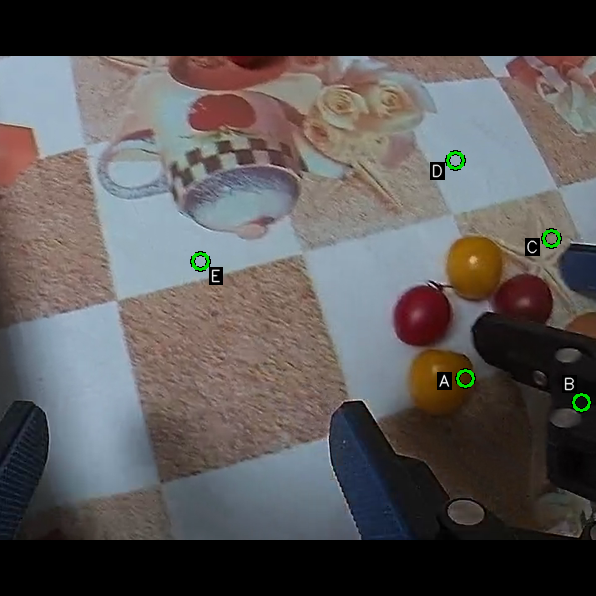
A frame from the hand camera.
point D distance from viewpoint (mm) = 210
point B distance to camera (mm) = 122
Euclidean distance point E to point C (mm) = 152
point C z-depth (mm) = 208
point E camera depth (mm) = 175
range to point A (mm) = 163
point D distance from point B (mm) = 123
